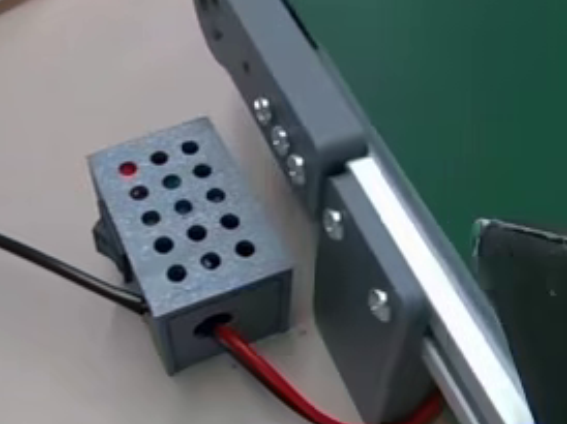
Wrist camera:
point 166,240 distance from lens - 0.221 m
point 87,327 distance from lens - 0.247 m
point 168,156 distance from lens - 0.236 m
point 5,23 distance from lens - 0.322 m
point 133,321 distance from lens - 0.249 m
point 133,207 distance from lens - 0.225 m
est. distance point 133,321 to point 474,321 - 0.113 m
